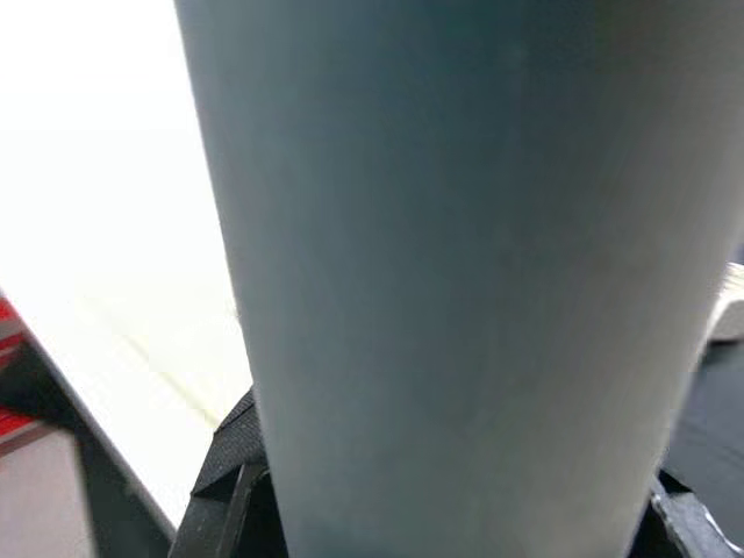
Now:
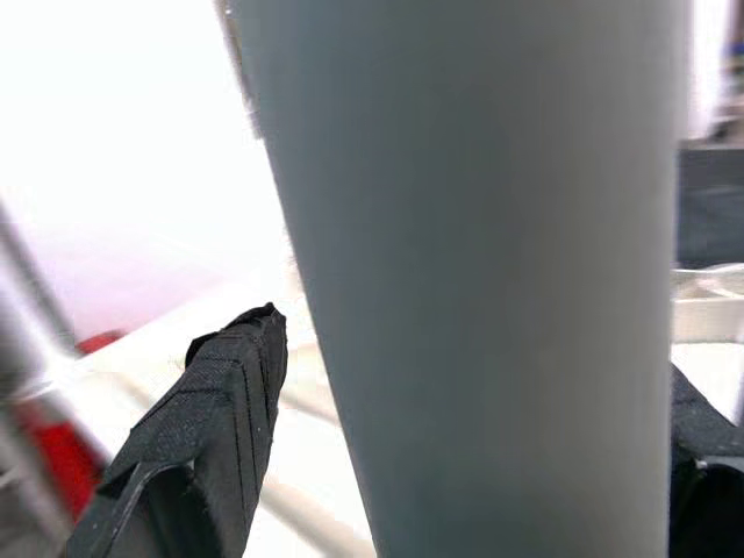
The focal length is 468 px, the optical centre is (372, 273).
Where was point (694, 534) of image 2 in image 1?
on the gripper
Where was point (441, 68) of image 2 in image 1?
out of view
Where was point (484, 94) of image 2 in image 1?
out of view
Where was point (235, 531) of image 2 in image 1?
on the gripper
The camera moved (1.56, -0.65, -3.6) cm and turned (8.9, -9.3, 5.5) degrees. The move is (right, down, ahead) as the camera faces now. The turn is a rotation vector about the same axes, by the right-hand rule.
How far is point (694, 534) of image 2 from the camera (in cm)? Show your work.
In image 1: it moves with the camera, so can't triangulate
Depth ≈ 6.1 cm
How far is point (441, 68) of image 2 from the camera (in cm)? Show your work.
In image 1: out of view, so can't triangulate
Depth ≈ 4.4 cm
